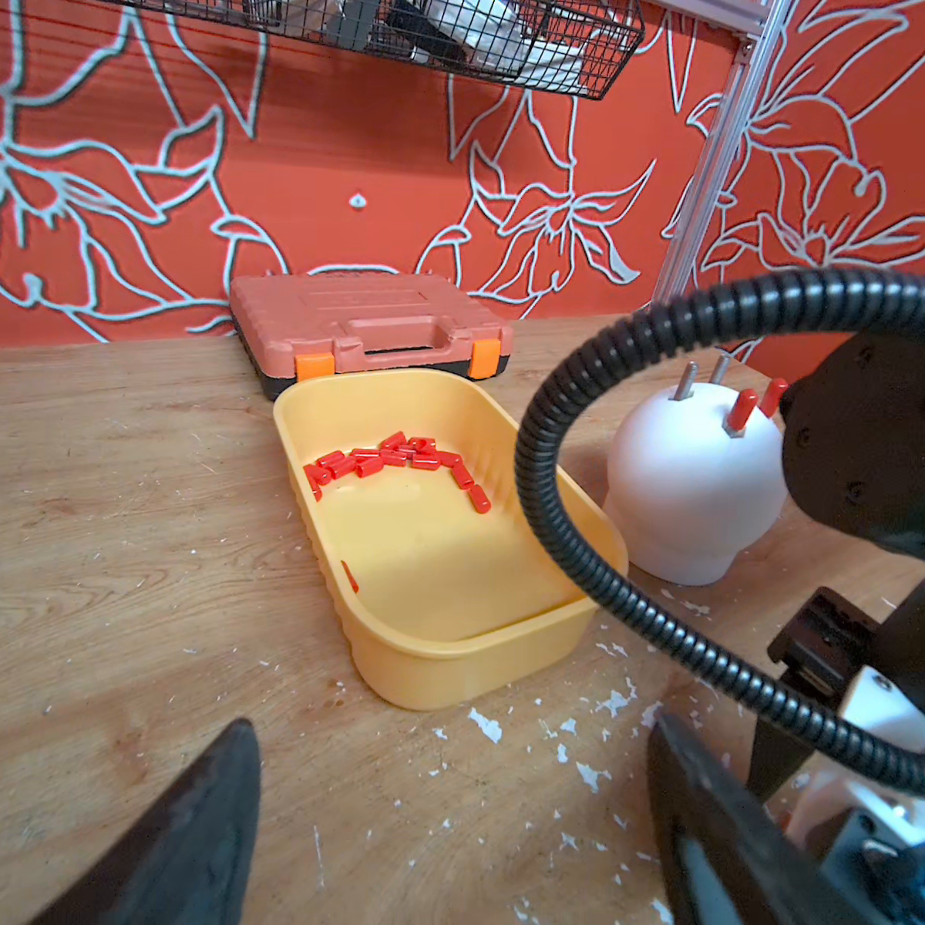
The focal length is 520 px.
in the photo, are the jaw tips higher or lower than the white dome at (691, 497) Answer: The jaw tips are lower in the photo.
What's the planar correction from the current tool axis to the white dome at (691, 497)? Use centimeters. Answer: You'd move 15.6 cm to the right and 8.9 cm down.
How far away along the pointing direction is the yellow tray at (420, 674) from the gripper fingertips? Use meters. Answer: Roughly 0.106 m ahead of the tips.
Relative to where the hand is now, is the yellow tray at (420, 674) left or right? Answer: The answer is left.
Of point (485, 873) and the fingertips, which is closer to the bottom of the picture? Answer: Point (485, 873) is nearer the bottom of the picture than the fingertips.
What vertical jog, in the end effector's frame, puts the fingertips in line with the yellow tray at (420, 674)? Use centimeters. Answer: Move the gripper 10.6 cm down.
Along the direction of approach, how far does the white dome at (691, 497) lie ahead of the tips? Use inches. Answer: Around 8.7 in forward.
